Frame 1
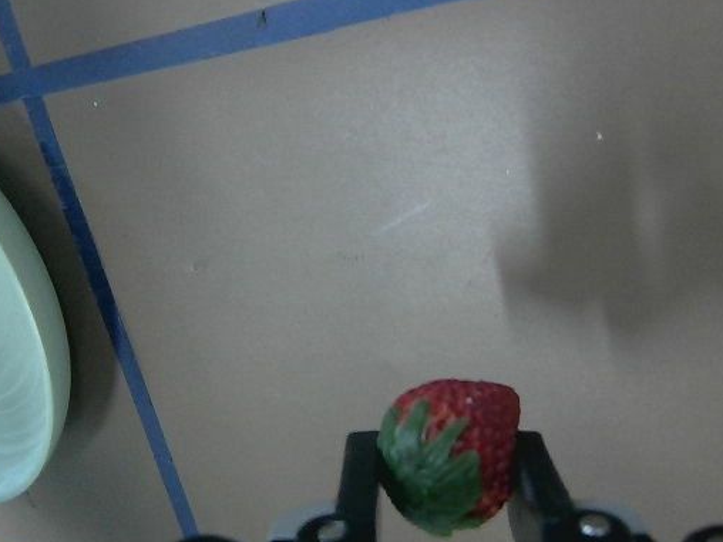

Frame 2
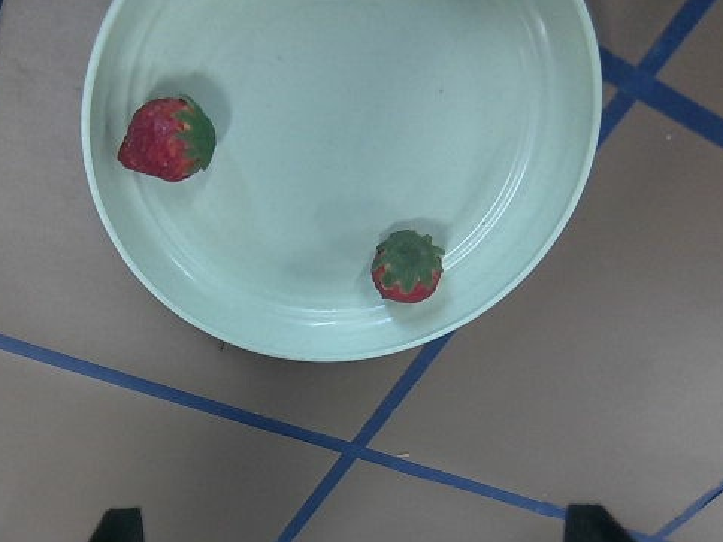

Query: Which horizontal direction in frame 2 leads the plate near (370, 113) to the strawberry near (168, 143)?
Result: left
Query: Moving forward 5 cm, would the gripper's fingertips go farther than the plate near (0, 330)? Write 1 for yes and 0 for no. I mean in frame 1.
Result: 0
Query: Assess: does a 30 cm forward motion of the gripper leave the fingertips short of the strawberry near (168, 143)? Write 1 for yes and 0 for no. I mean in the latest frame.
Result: 0
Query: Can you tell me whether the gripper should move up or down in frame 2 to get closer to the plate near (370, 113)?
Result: up
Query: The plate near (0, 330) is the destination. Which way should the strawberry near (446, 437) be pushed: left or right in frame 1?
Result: left
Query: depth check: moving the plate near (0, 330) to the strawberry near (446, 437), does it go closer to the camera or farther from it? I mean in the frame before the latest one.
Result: closer
